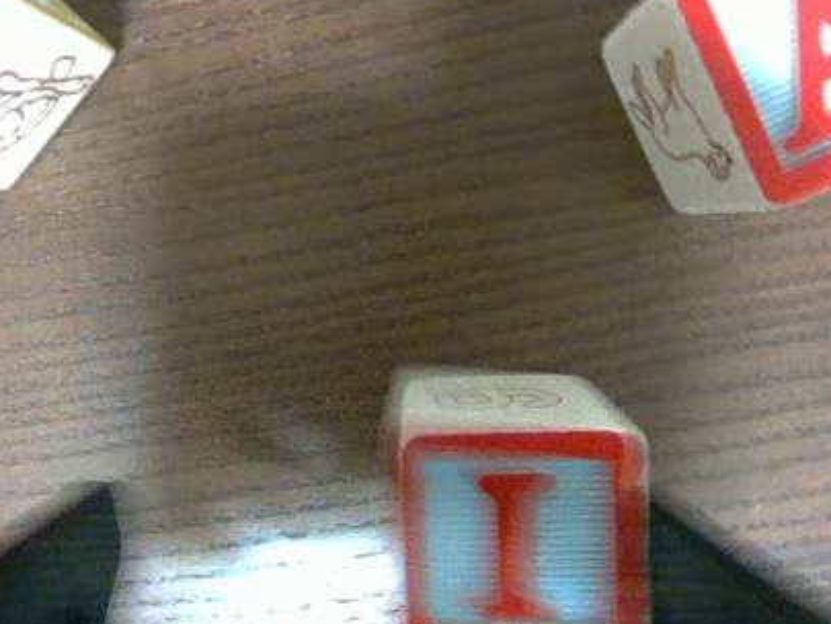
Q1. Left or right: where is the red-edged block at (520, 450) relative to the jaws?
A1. right

